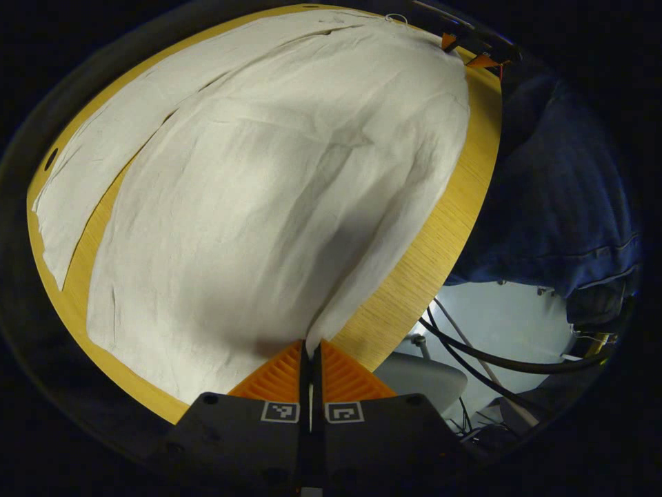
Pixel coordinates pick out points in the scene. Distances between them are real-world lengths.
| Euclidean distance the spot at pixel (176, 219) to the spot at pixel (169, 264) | 3.3 cm |
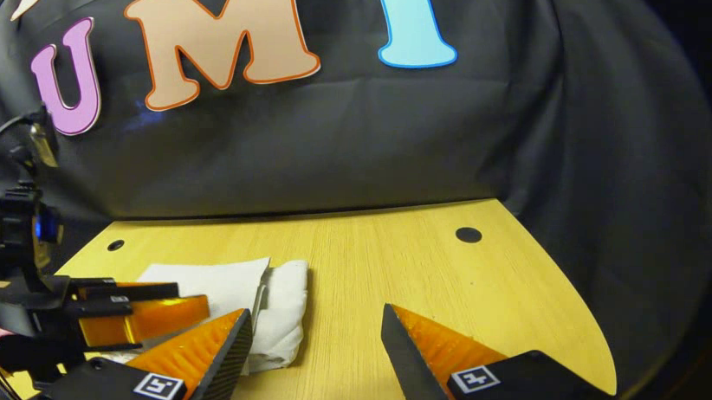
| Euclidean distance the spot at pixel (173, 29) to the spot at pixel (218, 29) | 8.9 cm |
